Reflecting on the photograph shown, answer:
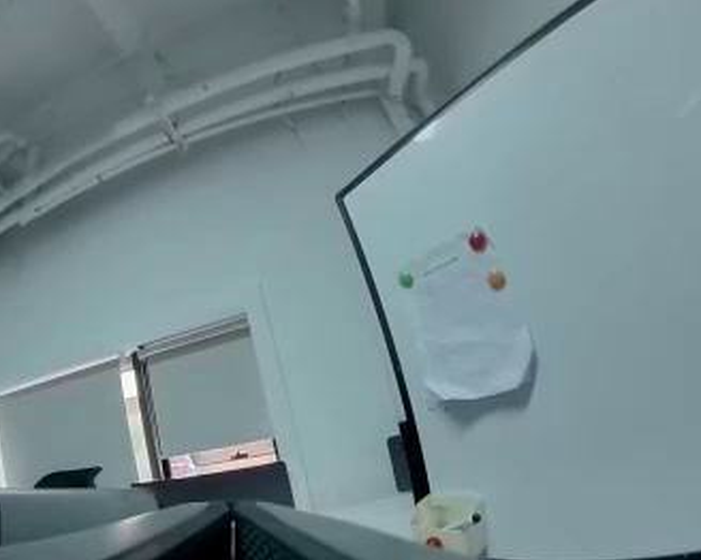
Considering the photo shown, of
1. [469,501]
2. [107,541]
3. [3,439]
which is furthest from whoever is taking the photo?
[3,439]

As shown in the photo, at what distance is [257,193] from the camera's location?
1788 mm

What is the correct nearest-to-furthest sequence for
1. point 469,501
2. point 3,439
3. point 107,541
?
1. point 107,541
2. point 469,501
3. point 3,439

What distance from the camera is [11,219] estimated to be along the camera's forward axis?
1.387 meters

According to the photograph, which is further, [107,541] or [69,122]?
[69,122]

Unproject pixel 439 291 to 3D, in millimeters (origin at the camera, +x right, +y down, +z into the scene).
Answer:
(176, 21, 677)

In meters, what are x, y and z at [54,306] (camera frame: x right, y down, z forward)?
(-1.853, 0.085, 1.491)

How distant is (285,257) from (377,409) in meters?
0.853

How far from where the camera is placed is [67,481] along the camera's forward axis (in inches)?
24.73

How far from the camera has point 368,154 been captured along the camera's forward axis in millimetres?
1905

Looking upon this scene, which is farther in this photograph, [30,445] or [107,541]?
[30,445]

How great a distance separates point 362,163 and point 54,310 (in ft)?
6.927

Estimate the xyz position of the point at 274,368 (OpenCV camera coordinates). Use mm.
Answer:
(-334, 404, 1422)

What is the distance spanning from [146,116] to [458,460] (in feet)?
6.315

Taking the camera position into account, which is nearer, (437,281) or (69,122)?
(437,281)

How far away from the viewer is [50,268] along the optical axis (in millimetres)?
1581

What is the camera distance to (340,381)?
142.3cm

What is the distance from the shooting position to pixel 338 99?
6.265ft

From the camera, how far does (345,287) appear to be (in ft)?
5.214

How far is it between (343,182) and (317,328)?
82.0 centimetres

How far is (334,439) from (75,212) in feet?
7.334

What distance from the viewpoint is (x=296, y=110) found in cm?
185.3

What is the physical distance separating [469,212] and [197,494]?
4.766ft
